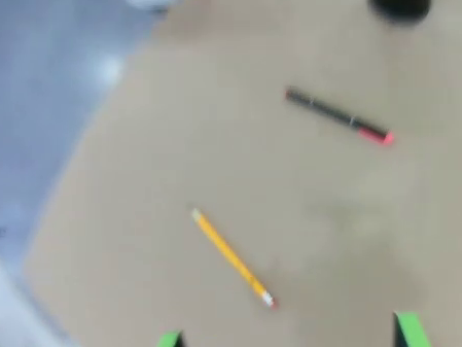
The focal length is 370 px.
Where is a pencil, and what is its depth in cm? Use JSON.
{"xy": [233, 257], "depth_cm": 43.3}
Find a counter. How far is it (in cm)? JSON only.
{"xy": [448, 209], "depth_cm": 39.1}
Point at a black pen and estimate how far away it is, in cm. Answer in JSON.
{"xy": [340, 115], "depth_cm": 40.7}
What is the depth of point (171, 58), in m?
0.46
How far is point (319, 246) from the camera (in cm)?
41.9
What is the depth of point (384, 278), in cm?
40.5
